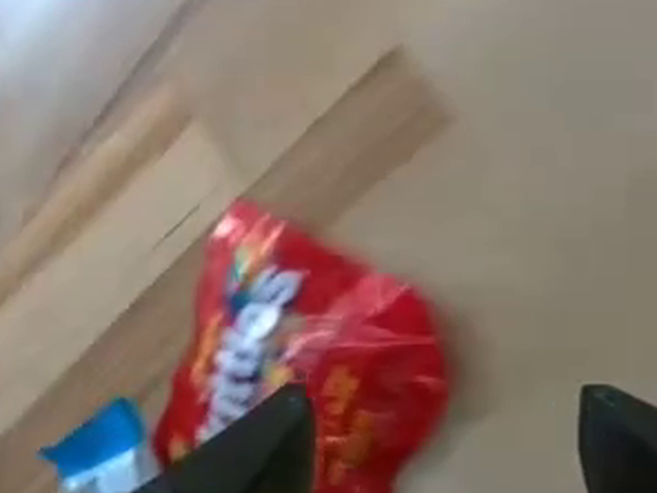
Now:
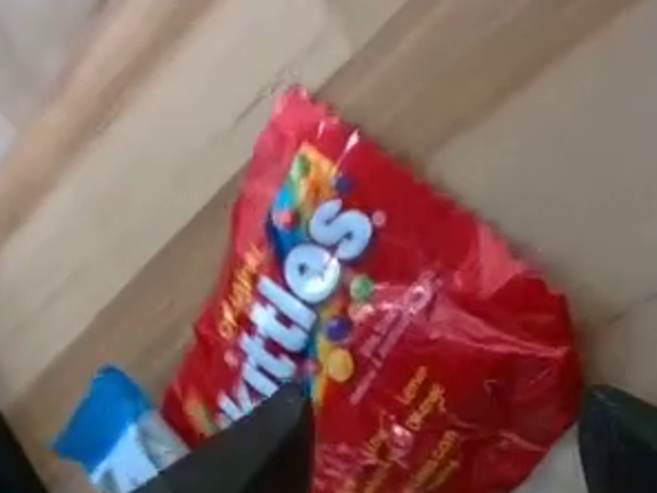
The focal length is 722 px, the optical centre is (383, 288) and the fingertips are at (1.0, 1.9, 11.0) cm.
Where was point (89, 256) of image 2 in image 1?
[36, 351]
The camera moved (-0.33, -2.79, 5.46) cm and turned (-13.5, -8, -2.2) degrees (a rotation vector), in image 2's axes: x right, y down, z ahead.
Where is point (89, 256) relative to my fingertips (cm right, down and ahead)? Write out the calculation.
Same point in image 1: (36, 351)
Lens distortion: small
With the camera's turn undone = (36, 351) rotated by (13.5, 8, 2.2) degrees = (152, 170)
Shift in y = 170 - 256 = -86 px
Pixels from centre = 170 - 288 = -118 px
Depth = (focal length * move down - pixels from centre * move ahead) / shift = (722 * (-2.79) - (-118) * 5.46) / (-86) = (-2014.38 - (-644.28)) / (-86) = -1370.1 / (-86) = 15.9 cm
Right of the camera = (x - centre x) * depth / focal length = (89 - 383) * 15.9 / 722 = -6.5 cm
Down from the camera = (y - centre y) * depth / focal length = (256 - 288) * 15.9 / 722 = -0.7 cm
From the fingertips = (right, down, depth) - fingertips = (-6.5, -0.7, 15.9) - (1.0, 1.9, 11.0) = (-7.5, -2.6, 4.9) cm
Is that point where the fingertips would close? no
